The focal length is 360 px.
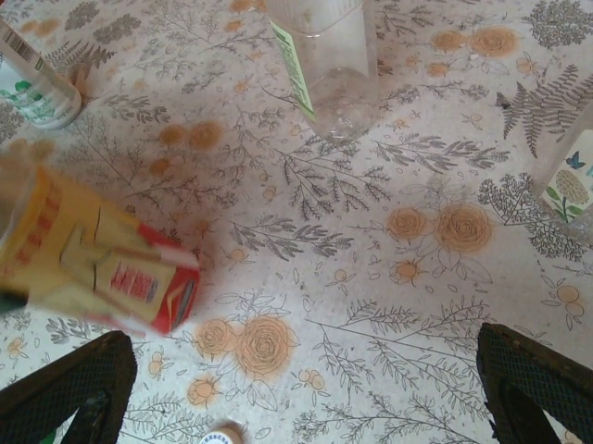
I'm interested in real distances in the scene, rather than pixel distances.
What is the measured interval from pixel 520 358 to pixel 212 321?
242 millimetres

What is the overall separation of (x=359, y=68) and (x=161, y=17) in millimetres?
353

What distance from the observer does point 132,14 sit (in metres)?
0.498

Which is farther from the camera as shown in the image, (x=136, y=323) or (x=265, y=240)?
(x=265, y=240)

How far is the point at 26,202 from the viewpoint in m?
0.153

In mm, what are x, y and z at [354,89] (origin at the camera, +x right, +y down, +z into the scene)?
(44, -106, 279)

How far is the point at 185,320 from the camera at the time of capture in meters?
0.265

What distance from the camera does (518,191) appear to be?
27.1 cm

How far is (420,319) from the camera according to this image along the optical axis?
24.9 cm

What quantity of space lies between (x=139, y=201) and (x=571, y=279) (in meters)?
0.361

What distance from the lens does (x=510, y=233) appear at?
0.259 meters

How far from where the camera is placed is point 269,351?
264mm

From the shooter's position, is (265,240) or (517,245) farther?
(265,240)

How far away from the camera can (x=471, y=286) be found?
0.250 m

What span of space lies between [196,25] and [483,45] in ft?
1.097

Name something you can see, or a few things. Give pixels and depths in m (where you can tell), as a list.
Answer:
- clear bottle (325,55)
- white bottle (29,83): 0.375 m
- small white cap (222,433)

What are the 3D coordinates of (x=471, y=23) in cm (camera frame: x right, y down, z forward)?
(17.0, -19.9, 35.1)
